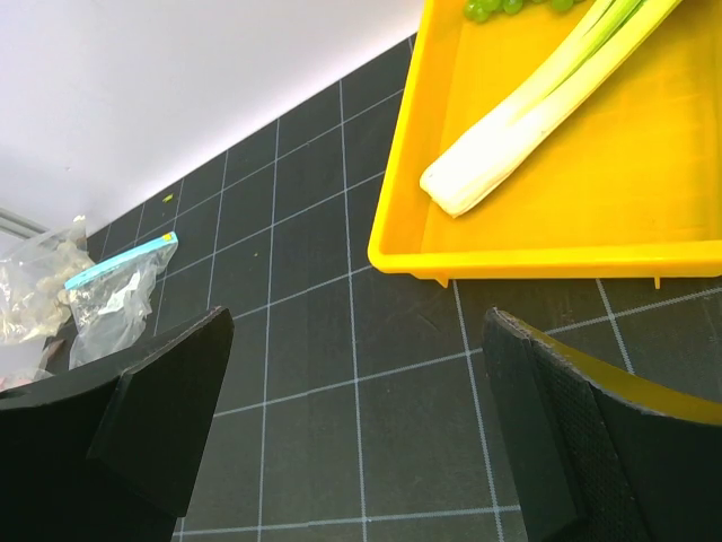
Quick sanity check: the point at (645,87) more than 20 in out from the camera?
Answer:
No.
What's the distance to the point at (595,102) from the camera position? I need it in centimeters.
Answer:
About 36.6 cm.
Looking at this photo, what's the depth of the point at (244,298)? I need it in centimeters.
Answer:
About 51.7 cm.
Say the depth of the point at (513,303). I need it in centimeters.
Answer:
About 33.9 cm.
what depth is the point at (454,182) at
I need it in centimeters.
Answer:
About 36.5 cm.
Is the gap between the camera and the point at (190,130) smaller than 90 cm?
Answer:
Yes.
